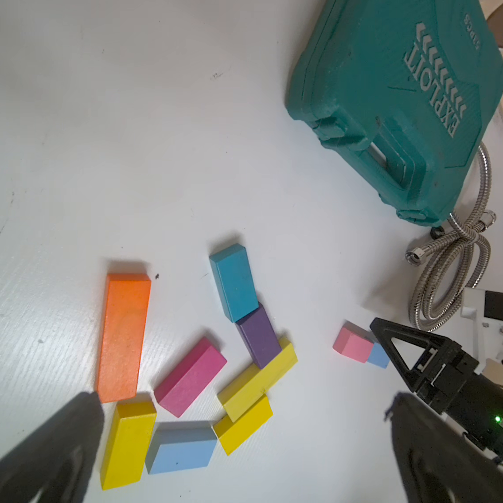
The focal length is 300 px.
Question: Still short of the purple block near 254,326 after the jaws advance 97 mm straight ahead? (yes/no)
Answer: yes

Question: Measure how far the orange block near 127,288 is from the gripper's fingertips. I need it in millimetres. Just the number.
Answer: 140

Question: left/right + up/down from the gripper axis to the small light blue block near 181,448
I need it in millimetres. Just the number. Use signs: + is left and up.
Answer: (59, -187)

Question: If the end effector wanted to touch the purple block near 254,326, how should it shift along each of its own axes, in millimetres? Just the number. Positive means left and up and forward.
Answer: (-7, -108, 154)

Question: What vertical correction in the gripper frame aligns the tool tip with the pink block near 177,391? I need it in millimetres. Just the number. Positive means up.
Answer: -132

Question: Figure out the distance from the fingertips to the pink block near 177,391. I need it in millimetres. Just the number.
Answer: 180

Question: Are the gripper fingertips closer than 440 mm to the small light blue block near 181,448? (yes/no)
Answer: yes

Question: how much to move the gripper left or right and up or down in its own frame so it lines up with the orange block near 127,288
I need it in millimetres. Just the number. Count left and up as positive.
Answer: (83, -33)

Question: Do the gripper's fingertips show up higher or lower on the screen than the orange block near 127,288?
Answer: lower

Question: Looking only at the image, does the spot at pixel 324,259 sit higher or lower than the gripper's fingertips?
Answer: higher

